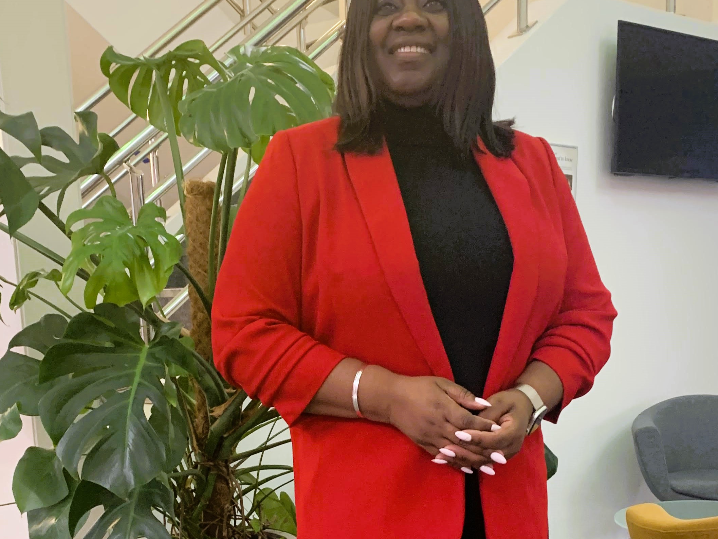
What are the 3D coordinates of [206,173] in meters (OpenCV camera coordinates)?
(-0.85, -0.54, 3.92)

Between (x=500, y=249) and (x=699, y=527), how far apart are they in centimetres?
95

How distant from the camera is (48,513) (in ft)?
4.32

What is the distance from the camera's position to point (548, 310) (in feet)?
3.55

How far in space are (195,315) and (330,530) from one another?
2.42 feet

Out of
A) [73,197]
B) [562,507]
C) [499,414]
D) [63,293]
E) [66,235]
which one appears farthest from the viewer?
[562,507]

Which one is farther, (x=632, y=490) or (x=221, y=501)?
(x=632, y=490)

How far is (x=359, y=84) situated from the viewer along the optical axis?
1.04 m

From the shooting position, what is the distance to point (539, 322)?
1.08 m

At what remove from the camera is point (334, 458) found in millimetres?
989

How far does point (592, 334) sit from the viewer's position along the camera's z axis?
1107 mm

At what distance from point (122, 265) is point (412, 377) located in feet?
1.82

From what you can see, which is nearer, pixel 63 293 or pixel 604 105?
pixel 63 293

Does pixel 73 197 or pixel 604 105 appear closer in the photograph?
pixel 73 197

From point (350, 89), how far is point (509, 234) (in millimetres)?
320

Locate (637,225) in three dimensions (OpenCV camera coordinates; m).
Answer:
(1.23, -0.19, 3.11)

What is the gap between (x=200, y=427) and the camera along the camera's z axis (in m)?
1.55

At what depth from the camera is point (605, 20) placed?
115 inches

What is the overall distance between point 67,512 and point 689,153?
289 cm

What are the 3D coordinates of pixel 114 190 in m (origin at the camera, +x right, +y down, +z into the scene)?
(-0.54, -0.17, 1.55)

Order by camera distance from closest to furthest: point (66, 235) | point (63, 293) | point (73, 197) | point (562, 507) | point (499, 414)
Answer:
point (499, 414)
point (63, 293)
point (66, 235)
point (73, 197)
point (562, 507)

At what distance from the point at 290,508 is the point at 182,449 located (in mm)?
508

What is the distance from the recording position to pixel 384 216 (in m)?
0.98
